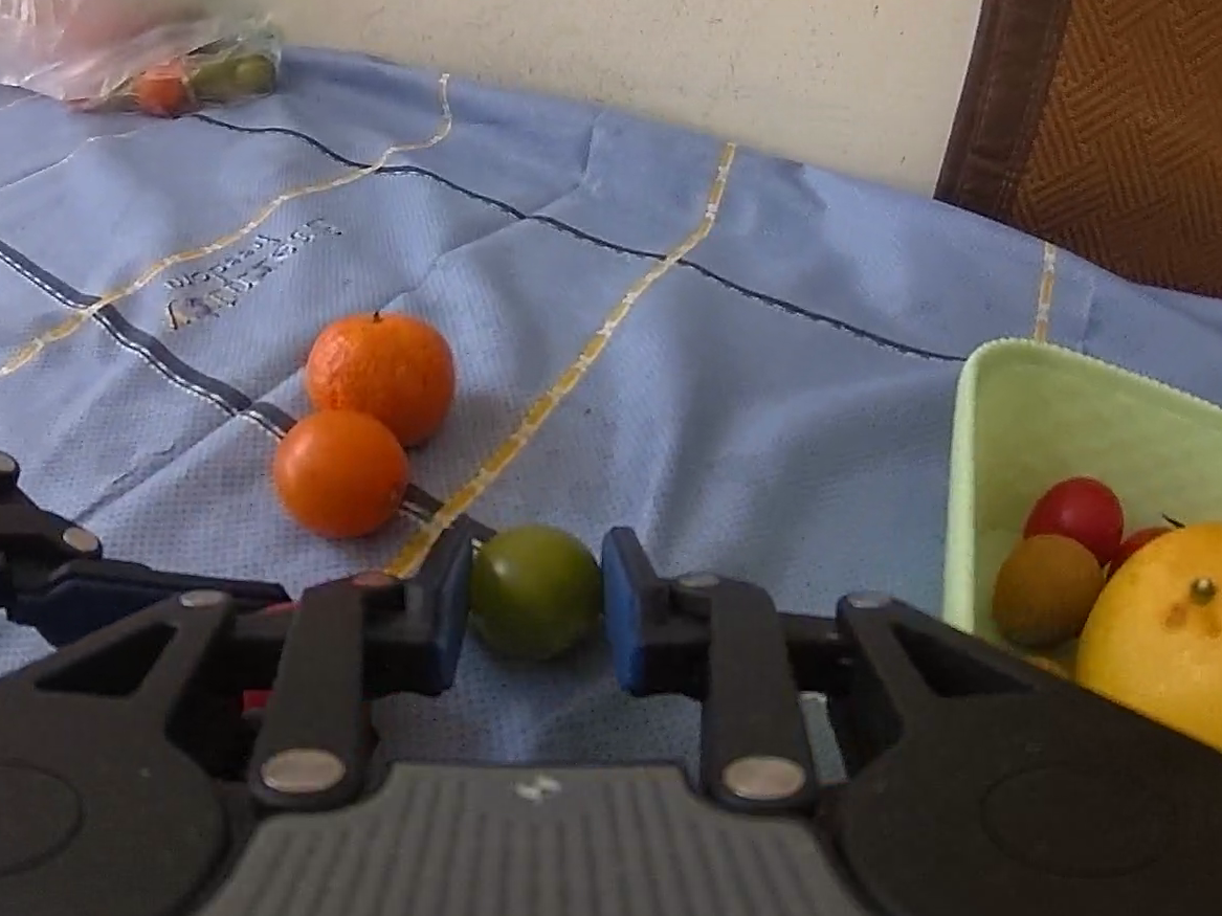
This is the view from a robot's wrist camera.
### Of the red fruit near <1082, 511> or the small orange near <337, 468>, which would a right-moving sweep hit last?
the red fruit

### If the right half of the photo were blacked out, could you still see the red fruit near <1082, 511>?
no

